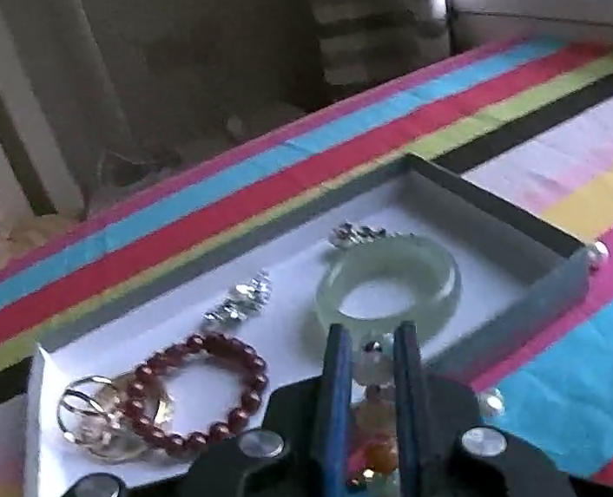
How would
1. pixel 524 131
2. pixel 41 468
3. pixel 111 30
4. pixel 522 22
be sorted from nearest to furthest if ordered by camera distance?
1. pixel 41 468
2. pixel 524 131
3. pixel 522 22
4. pixel 111 30

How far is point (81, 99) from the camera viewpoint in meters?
1.078

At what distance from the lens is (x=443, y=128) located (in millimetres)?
469

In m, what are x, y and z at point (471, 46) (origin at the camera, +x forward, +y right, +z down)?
(0.778, 0.257, -0.321)

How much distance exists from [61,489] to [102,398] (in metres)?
0.059

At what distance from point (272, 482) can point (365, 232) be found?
27.1cm

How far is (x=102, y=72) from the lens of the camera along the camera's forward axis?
1.070m

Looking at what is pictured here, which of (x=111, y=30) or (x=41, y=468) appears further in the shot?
(x=111, y=30)

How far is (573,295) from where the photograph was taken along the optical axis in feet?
0.779

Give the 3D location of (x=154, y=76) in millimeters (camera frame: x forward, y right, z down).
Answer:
(1115, -346, -373)

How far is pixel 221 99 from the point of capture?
1188 millimetres

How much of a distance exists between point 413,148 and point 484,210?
163 millimetres

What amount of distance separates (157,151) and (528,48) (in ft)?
2.822

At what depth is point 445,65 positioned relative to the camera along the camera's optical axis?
62.3cm

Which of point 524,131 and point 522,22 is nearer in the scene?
point 524,131

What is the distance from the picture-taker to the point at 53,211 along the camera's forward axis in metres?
1.151

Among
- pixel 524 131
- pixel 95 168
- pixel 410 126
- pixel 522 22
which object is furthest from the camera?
pixel 95 168

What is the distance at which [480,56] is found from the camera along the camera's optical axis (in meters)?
0.618

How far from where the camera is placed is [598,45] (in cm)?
53.5

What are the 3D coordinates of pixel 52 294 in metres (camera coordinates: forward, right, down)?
(0.453, -0.234, 0.045)

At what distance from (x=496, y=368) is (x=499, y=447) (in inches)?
6.83

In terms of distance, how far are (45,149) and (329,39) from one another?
669mm

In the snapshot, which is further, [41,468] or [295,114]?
[295,114]
